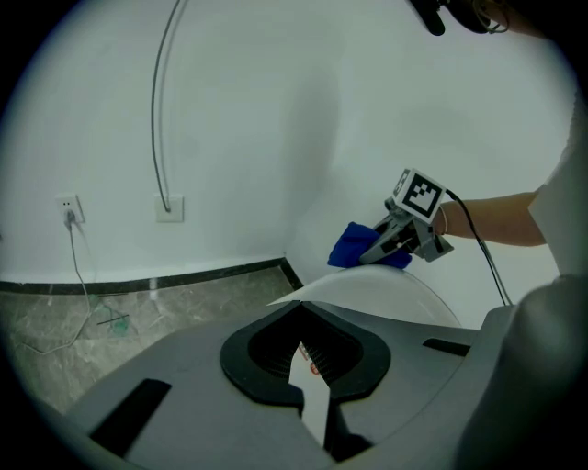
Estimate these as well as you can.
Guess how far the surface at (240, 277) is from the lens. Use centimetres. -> 74.5
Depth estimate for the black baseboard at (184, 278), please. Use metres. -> 0.526
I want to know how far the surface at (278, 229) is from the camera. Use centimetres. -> 71.0
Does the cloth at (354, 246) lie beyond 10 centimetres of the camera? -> yes
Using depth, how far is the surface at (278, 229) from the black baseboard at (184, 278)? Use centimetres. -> 52.3
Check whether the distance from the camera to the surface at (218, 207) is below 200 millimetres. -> no
